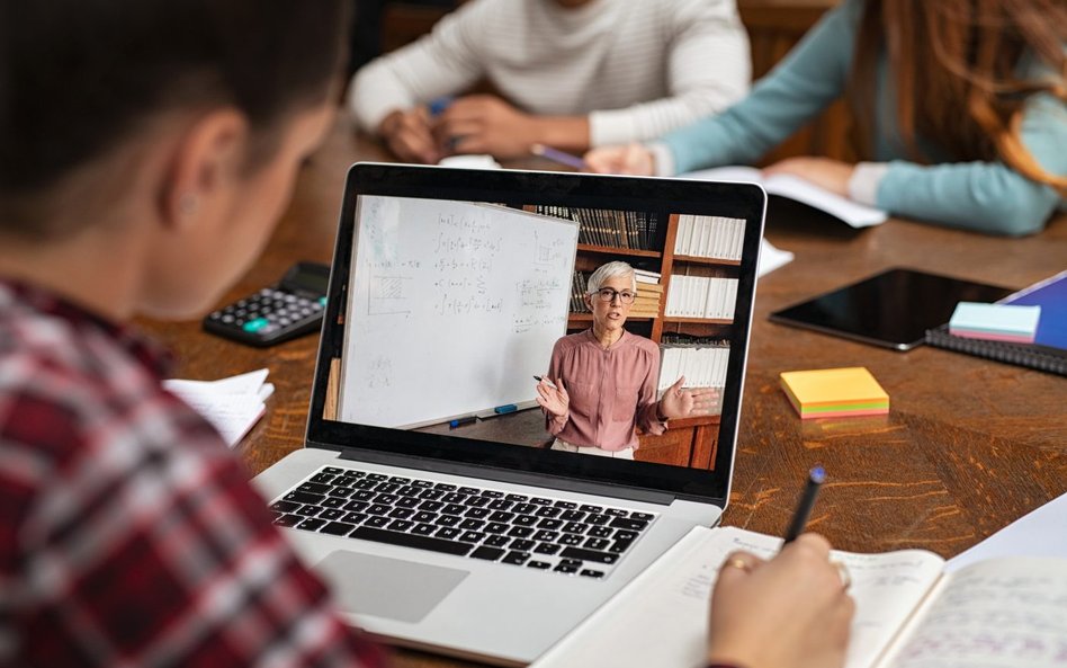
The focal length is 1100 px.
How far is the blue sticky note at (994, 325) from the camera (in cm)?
107.6
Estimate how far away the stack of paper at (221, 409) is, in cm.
93.0
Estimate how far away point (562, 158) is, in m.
1.777
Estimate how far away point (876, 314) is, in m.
1.177
